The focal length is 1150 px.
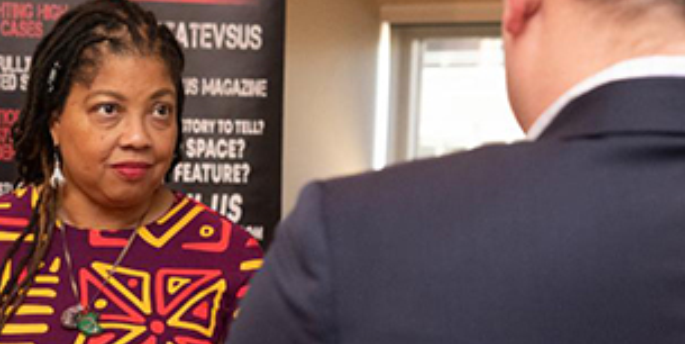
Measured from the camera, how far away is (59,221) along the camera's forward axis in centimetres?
205

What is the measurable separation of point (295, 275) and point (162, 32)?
1.51m

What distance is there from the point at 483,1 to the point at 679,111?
500 centimetres

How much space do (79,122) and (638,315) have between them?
151 centimetres

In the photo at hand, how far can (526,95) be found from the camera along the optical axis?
90cm

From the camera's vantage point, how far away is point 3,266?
192cm

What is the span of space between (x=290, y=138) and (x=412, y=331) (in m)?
4.32

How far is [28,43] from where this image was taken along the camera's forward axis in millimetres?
3453

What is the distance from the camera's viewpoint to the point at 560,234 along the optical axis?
777 millimetres

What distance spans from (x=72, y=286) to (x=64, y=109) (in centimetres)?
40

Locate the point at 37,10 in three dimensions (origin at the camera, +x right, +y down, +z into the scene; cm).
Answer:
(-93, -49, 345)

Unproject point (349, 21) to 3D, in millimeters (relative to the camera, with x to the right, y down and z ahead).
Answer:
(30, -739, 5695)

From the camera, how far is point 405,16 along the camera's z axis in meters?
5.91

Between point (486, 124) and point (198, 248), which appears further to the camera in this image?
point (486, 124)

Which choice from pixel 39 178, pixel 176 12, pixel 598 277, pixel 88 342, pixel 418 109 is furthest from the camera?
pixel 418 109

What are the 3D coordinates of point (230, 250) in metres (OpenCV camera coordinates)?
(-0.21, 0.14, 2.09)

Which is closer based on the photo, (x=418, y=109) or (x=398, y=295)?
(x=398, y=295)

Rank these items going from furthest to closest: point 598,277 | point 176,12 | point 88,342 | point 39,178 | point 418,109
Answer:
point 418,109, point 176,12, point 39,178, point 88,342, point 598,277

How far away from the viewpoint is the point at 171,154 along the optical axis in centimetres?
221

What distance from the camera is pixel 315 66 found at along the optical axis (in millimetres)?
5284

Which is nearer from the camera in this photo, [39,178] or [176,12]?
[39,178]

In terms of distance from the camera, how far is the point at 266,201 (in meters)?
3.63

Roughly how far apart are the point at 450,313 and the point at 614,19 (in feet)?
0.80
